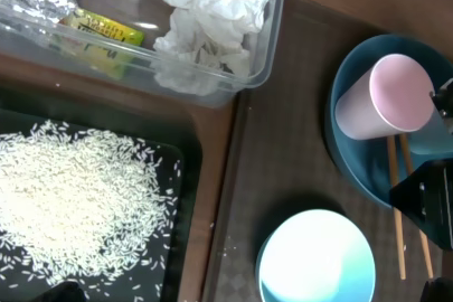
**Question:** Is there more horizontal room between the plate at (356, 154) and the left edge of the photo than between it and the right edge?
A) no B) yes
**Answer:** B) yes

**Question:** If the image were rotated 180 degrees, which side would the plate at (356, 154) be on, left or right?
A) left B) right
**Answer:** A) left

